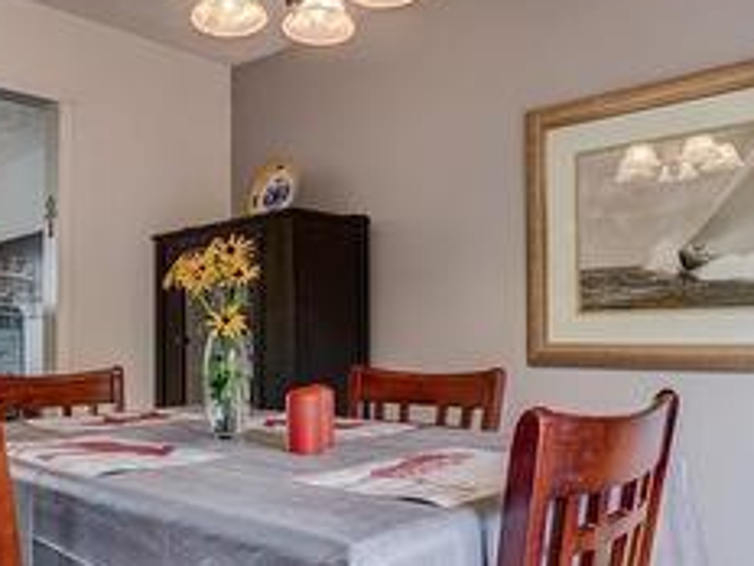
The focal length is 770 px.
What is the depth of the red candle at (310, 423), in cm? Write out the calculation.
Edge pixels: (310, 384), (310, 454)
Actual size ≈ 14.2 cm
Size in the image = 454 − 384 = 70 px
Depth = focal length × actual size / size in the image = 770 × 14.2 / 70 = 156.2 cm
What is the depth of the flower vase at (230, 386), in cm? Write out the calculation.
Edge pixels: (228, 336), (224, 438)
Actual size ≈ 22.9 cm
Size in the image = √((228 − 224)² + (438 − 336)²) = 102 px
Depth = focal length × actual size / size in the image = 770 × 22.9 / 102 = 172.9 cm
